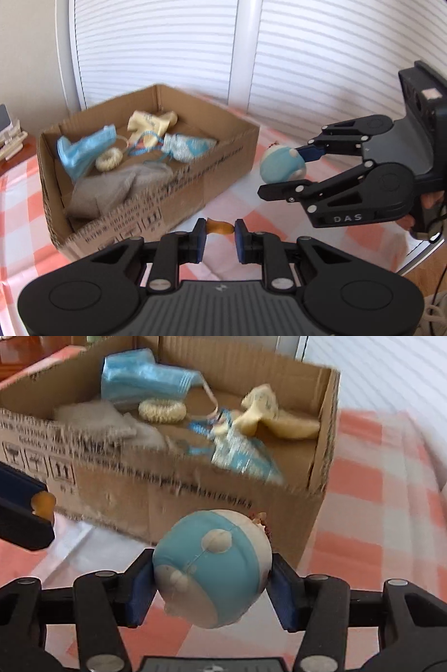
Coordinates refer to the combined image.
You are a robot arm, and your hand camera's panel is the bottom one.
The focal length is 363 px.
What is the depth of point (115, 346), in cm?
39.2
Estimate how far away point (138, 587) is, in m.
0.106
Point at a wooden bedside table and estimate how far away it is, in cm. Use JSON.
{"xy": [31, 346], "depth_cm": 69.1}
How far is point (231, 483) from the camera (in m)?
0.191
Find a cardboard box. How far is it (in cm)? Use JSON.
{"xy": [177, 483], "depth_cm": 20.3}
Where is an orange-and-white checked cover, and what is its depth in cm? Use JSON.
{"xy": [371, 492], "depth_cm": 31.7}
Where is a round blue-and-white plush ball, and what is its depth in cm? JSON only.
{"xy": [211, 570], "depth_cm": 11.5}
